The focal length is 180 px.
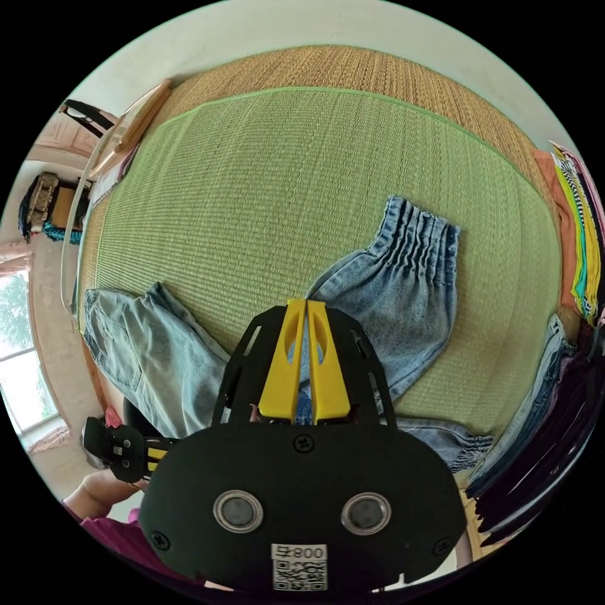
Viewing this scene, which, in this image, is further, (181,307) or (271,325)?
(181,307)

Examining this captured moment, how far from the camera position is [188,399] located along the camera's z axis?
22.0cm

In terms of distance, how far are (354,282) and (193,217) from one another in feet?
0.784

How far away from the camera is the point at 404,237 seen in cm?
15.9

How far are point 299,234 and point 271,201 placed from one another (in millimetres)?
56

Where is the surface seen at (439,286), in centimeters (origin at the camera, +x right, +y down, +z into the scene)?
(14.5, -2.3, 15.8)

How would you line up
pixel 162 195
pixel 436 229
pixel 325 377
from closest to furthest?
pixel 325 377
pixel 436 229
pixel 162 195

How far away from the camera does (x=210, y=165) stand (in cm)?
19.5

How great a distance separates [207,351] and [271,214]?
0.189 meters

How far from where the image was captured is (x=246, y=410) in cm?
5.8

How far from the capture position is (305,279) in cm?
19.2

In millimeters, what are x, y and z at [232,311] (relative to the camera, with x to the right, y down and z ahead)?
(-92, 4, 214)

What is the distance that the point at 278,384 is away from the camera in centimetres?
6.7

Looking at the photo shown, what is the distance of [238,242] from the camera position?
202mm

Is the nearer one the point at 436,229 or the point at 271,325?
the point at 271,325

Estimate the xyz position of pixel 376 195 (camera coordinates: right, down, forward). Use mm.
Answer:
(80, -125, 166)

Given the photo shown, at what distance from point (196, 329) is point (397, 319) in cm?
24.7

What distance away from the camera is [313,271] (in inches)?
7.47

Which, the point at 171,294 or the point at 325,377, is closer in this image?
the point at 325,377

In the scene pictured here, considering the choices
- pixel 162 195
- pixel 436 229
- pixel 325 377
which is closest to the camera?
pixel 325 377

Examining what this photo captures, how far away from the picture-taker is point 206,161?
0.194 m

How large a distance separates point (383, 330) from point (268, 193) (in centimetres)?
20.5

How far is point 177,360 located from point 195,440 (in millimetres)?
258
